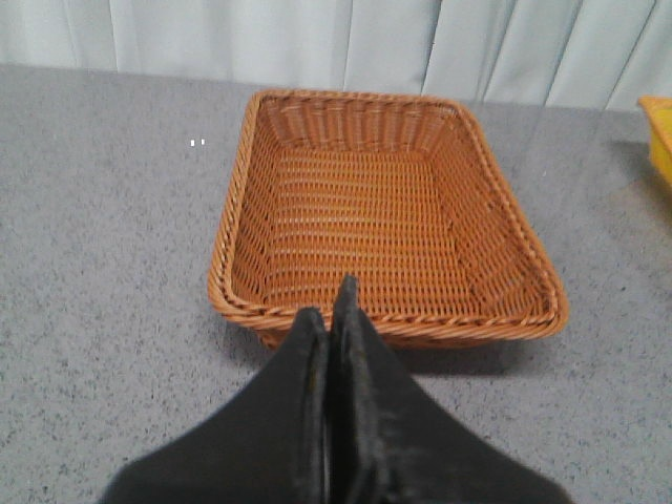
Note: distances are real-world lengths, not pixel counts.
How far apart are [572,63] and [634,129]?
127 mm

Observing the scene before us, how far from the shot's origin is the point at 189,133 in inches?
24.08

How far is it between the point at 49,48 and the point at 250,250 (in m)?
0.508

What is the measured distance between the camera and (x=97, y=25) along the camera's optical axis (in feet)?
2.239

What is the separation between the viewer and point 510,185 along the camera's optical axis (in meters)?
0.585

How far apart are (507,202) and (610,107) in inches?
18.16

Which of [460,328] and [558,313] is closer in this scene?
[460,328]

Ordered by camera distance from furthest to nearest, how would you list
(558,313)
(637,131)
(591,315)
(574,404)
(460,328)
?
(637,131), (591,315), (574,404), (558,313), (460,328)

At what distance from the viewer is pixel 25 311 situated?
388mm

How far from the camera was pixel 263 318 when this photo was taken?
0.314m

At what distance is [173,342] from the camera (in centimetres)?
37.7

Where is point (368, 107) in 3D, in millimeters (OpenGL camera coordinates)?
(35, 135, -573)

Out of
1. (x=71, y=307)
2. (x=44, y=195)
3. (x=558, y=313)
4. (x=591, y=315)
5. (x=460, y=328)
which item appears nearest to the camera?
(x=460, y=328)

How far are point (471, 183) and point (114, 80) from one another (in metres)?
0.507

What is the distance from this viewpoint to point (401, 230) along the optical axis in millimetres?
481

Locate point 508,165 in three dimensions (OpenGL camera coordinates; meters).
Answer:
(0.207, 0.076, -0.622)

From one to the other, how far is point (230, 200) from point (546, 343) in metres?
0.273

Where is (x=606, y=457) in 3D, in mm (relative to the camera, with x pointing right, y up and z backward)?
(175, -148, -337)

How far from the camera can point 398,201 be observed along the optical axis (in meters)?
0.519

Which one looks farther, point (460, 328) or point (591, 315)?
point (591, 315)

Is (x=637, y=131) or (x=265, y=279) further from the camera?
(x=637, y=131)

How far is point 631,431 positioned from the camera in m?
0.354

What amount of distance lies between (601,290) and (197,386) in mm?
351
